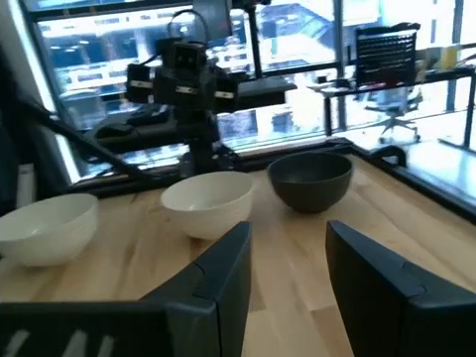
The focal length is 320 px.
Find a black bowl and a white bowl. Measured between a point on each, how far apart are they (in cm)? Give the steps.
Black bowl: at (313, 196), depth: about 51.3 cm
White bowl: at (48, 221), depth: about 55.3 cm
Gap across the image: about 45.4 cm
Depth gap = 55.3 - 51.3 = 4.0 cm
Distance = sqrt(gap across the image^2 + depth gap^2) = sqrt(45.4^2 + 4.0^2) = 45.6 cm
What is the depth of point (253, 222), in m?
0.557
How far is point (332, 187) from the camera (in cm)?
50.6
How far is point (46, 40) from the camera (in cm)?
305.9
